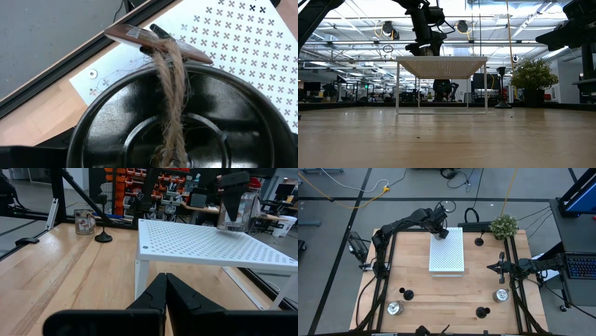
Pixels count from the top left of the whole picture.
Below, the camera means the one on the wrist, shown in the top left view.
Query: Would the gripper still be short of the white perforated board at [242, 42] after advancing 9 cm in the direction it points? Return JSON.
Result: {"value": false}
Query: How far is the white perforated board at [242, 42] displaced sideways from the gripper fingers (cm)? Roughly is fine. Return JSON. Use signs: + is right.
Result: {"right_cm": 8}
